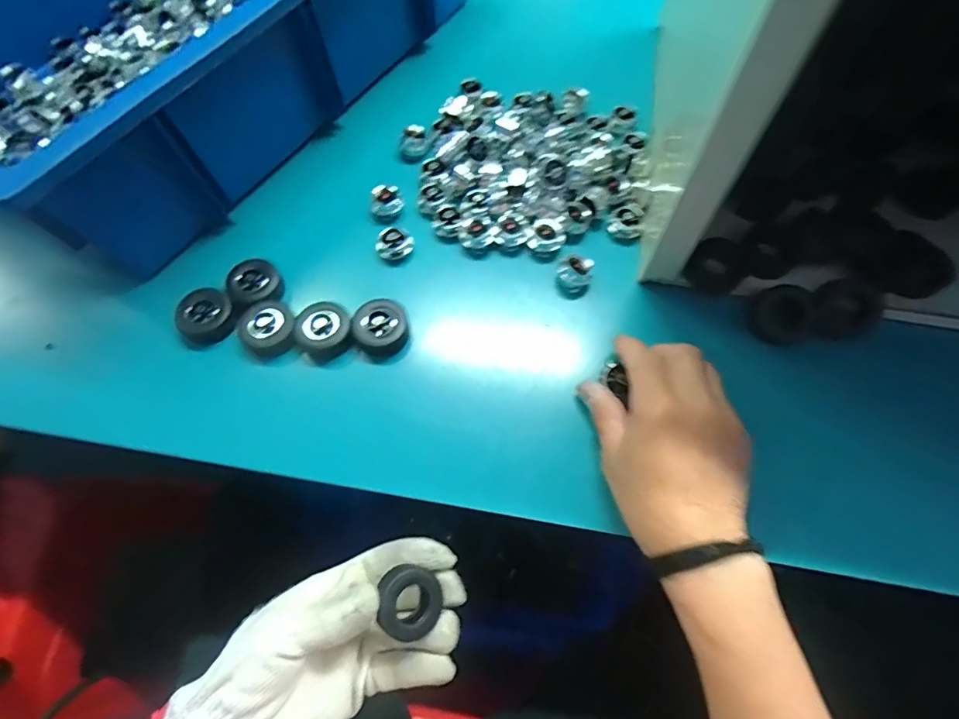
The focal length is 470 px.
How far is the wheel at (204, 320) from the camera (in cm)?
33.2
